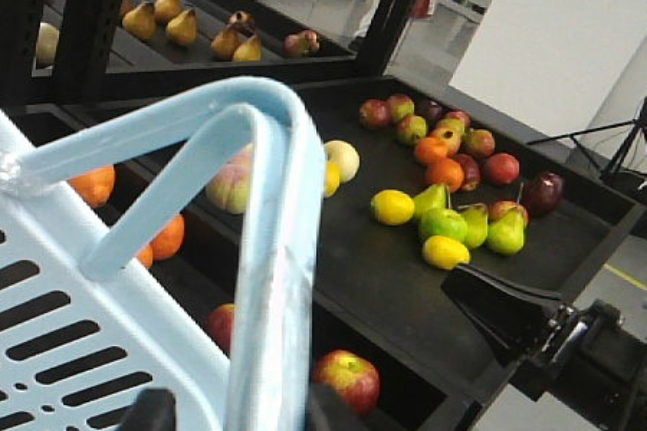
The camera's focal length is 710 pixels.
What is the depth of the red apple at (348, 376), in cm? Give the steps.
Real size: about 7.1 cm
Opposite edges: (322, 357), (377, 398)
Size in pixels = sqrt((377 - 322)^2 + (398 - 357)^2) = 69 px
Depth = focal length * real size / size in pixels = 710 * 7.1 / 69 = 73.1 cm
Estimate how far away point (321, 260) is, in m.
1.088
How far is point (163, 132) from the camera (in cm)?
19.6
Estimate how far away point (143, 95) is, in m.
1.315
